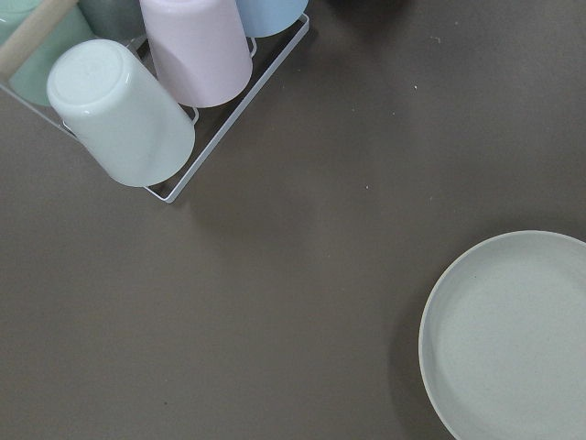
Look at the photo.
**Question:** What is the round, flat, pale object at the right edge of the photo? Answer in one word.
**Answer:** Plate

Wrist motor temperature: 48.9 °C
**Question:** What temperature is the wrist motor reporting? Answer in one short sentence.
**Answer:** The wrist motor is reporting 48.9 °C.

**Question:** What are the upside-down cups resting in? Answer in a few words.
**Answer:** a white wire rack

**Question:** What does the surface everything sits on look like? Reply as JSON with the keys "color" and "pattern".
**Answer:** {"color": "dark grey-brown", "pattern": "plain"}

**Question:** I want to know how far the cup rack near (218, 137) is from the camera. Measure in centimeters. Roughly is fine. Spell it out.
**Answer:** Forty-one centimetres

